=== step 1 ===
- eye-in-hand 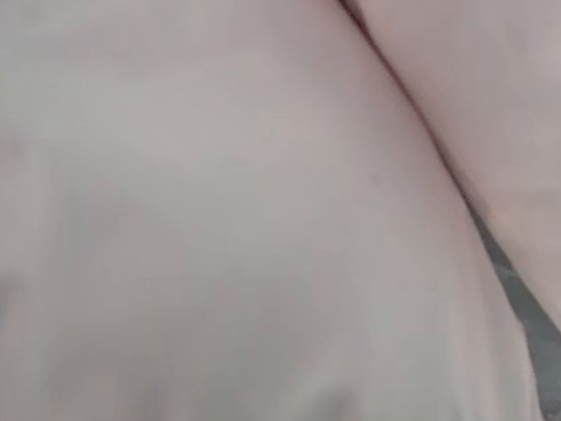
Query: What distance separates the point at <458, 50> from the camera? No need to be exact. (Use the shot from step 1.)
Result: About 7 cm
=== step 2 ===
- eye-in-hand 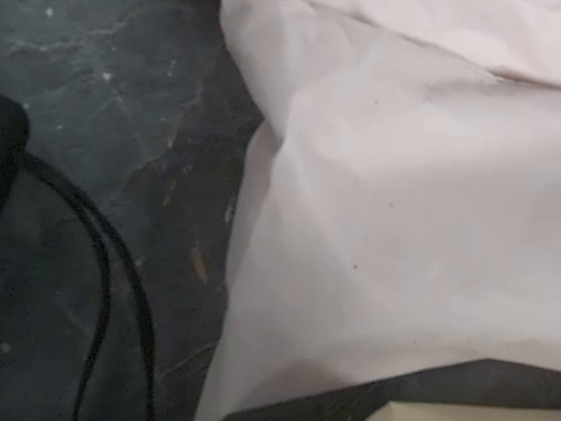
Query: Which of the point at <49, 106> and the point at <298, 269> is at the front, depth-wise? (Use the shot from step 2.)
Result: The point at <298, 269>
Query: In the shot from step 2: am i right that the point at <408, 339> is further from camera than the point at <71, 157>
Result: No
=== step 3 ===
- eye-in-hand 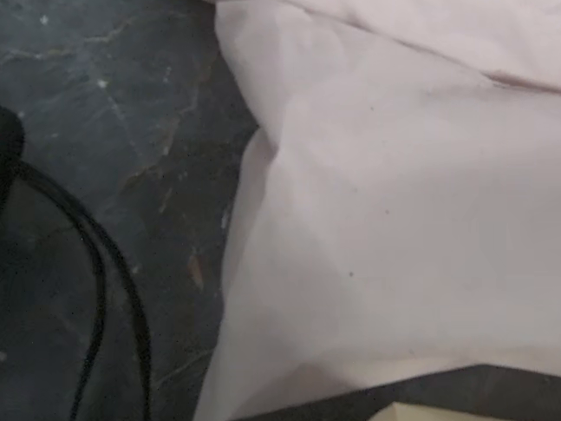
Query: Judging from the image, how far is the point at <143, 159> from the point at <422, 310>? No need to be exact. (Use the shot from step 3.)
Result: About 7 cm
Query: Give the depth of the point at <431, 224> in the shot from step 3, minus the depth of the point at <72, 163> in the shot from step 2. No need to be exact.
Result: -2 cm
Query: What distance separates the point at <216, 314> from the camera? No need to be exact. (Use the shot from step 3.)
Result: About 13 cm
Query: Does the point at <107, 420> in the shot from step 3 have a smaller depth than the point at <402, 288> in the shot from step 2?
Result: No
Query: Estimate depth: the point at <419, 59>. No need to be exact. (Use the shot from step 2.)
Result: About 11 cm
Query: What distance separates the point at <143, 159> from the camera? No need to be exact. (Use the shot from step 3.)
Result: About 13 cm
